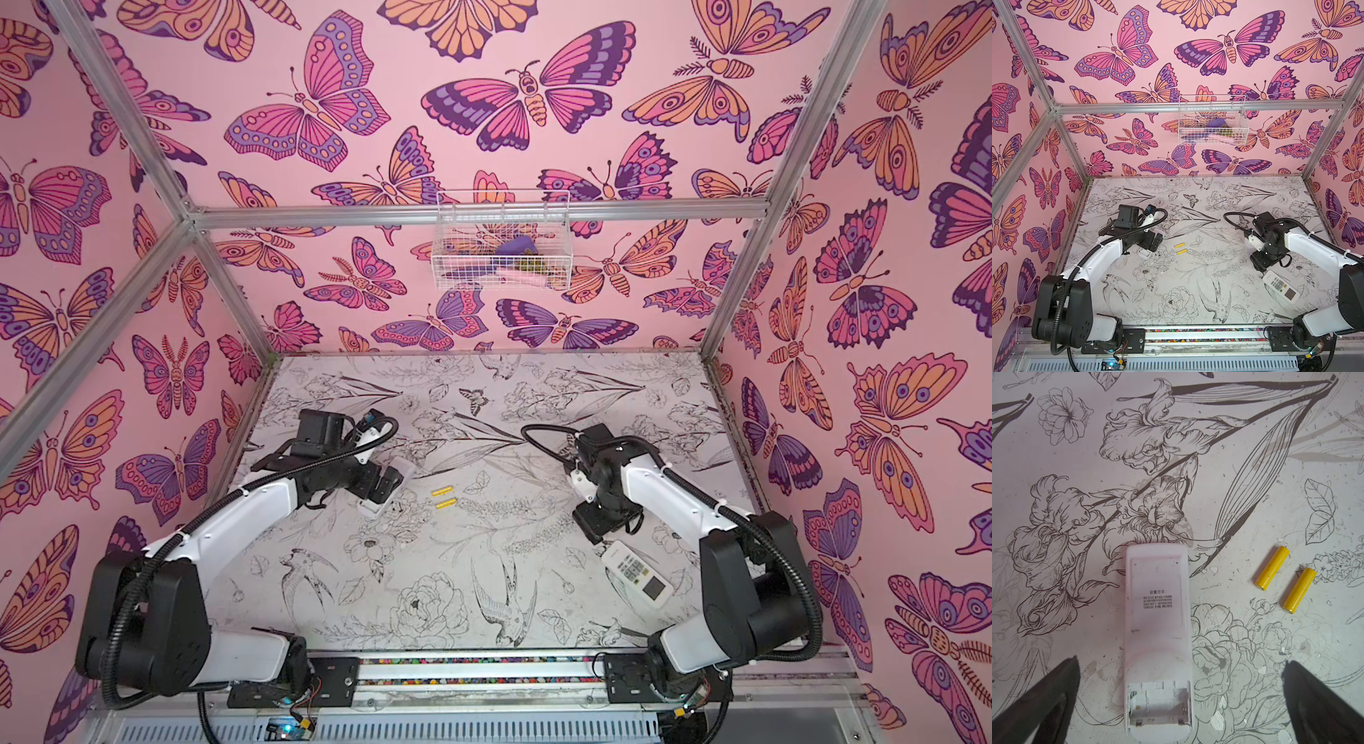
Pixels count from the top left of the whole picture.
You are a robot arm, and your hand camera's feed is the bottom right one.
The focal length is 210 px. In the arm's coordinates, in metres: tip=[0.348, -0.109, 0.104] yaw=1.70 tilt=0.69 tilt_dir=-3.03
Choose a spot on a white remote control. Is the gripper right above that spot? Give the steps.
White remote control: pixel (1157, 617)
Going straight down, the gripper lands at: (1176, 642)
Offset right in the picture ~ -0.016 m
Offset up in the picture ~ 0.019 m
Picture right, in the arm's axes = (cos(yaw), sin(yaw)) = (cos(1.70), sin(1.70)) = (-0.129, 0.992)
Picture up, in the arm's axes = (-sin(yaw), cos(yaw)) = (-0.992, -0.129)
Move = offset right * picture right + offset up * picture up = -0.016 * (-0.129, 0.992) + 0.019 * (-0.992, -0.129) = (-0.017, -0.018) m
New position = tip + move = (0.348, -0.109) + (-0.017, -0.018) = (0.331, -0.127) m
Length of the move = sqrt((-0.017)**2 + (-0.018)**2) = 0.025 m
Lined up (within 0.02 m)? 0.025 >= 0.02, so no
